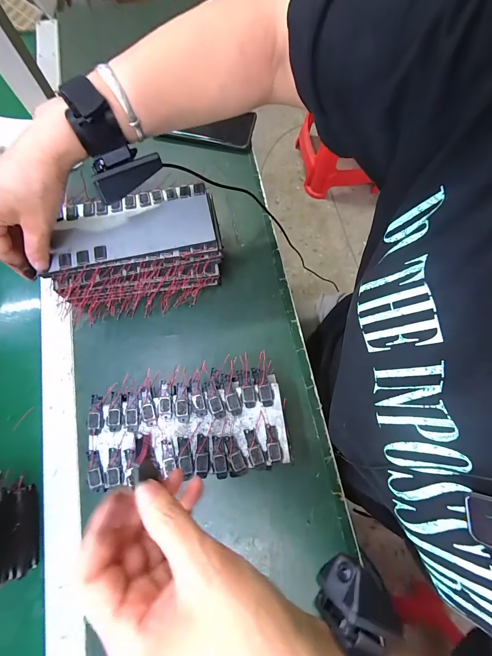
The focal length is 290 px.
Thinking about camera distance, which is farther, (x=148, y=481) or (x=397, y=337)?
(x=397, y=337)

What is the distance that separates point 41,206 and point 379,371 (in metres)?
0.330

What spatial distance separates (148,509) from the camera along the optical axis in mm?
167

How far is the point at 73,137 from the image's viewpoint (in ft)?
0.783

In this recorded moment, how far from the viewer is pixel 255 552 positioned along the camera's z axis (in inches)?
12.39

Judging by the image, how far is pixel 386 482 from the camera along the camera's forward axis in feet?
0.741

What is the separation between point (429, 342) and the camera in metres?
0.201

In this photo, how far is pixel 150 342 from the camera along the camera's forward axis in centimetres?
38.2

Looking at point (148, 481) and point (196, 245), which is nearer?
point (148, 481)

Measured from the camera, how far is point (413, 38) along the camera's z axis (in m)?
0.172

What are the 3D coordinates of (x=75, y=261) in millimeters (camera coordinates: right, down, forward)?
(-189, -73, 317)

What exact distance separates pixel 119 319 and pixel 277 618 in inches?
13.45

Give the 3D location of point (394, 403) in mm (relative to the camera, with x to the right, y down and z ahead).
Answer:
(113, 58, 219)

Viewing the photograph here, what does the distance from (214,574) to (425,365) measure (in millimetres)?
183

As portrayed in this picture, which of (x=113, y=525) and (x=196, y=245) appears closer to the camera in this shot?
(x=113, y=525)

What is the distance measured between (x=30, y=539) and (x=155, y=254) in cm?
33.2

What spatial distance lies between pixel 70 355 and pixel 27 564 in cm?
22.5

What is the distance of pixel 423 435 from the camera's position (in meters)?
0.202

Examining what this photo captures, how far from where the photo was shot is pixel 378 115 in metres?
0.210

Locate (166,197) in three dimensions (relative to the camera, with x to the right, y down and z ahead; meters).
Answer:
(-0.094, -0.155, 0.341)

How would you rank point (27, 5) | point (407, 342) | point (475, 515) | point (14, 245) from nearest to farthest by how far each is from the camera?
1. point (475, 515)
2. point (407, 342)
3. point (14, 245)
4. point (27, 5)

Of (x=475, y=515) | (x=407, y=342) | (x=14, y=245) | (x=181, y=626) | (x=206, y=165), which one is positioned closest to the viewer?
(x=181, y=626)

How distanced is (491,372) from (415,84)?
0.183 meters
